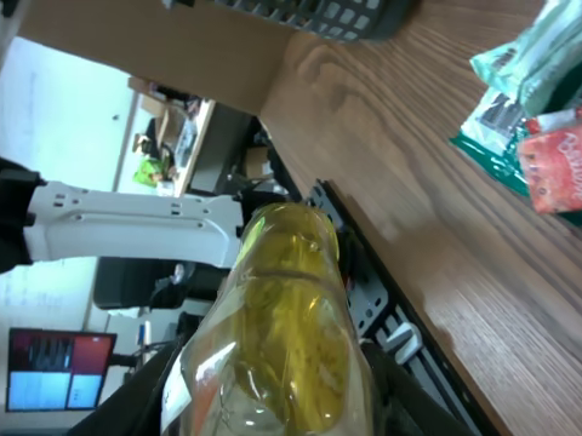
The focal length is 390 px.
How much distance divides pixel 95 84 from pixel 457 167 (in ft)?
7.878

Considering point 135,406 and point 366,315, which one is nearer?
point 135,406

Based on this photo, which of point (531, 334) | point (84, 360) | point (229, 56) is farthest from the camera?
point (84, 360)

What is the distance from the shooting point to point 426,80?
44.6 cm

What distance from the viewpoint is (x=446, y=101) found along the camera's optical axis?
413 millimetres

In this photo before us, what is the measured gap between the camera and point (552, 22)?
0.269 m

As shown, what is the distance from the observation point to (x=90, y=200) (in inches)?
14.58

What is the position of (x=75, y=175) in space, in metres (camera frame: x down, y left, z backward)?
(-0.276, 1.381, -2.442)

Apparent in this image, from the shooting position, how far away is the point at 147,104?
235.5 centimetres

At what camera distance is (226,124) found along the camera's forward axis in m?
2.491

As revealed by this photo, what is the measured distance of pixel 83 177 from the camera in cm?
246.4

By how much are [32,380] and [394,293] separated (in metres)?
2.418

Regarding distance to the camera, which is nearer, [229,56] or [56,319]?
[229,56]

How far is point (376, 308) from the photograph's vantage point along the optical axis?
425 mm

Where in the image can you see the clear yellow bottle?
(281,316)

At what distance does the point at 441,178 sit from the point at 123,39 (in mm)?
686

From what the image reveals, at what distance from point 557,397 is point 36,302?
3384 millimetres

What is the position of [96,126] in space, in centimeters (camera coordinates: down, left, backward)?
(-56.6, 120.4, -236.1)
